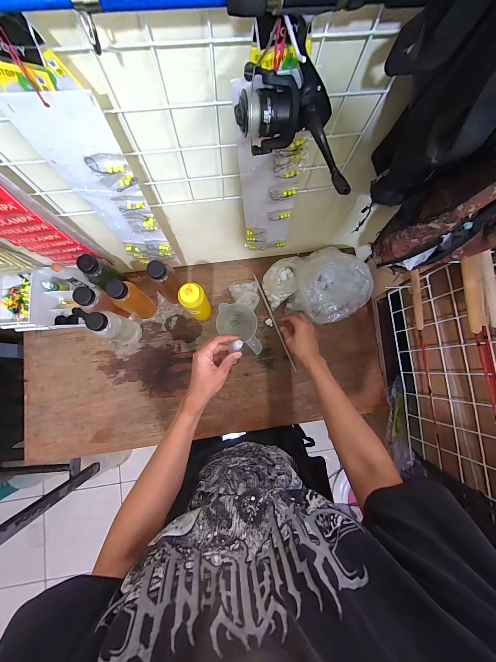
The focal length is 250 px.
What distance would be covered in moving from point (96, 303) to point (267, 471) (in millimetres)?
516

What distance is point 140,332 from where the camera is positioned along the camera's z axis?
713mm

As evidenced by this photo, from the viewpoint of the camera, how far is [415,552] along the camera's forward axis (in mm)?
245

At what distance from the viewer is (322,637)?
0.621ft

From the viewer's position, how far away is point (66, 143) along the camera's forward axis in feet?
0.981

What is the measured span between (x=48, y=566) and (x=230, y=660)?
1738 millimetres

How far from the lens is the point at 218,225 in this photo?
0.591 meters

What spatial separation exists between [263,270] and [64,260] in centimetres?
50.4

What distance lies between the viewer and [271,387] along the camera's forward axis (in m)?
0.714

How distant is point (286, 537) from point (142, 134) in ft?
1.706

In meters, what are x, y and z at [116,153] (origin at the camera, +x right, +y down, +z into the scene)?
(-0.169, -0.227, 0.320)

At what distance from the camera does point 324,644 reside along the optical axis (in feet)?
0.607

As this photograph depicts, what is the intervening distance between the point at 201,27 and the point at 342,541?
0.529 metres

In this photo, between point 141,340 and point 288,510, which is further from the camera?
point 141,340

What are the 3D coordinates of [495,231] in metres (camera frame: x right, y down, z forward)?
(0.344, -0.139, 0.348)

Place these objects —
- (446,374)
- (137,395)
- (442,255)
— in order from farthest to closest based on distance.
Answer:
(137,395)
(446,374)
(442,255)

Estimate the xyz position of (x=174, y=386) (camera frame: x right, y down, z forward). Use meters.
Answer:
(-0.205, 0.155, 0.697)

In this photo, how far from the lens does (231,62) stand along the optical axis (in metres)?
0.270

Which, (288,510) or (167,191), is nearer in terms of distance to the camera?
(288,510)

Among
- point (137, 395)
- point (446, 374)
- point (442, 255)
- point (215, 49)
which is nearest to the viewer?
point (215, 49)

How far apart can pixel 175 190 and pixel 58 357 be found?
1.900 ft

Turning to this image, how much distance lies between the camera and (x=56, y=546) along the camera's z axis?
4.191 feet
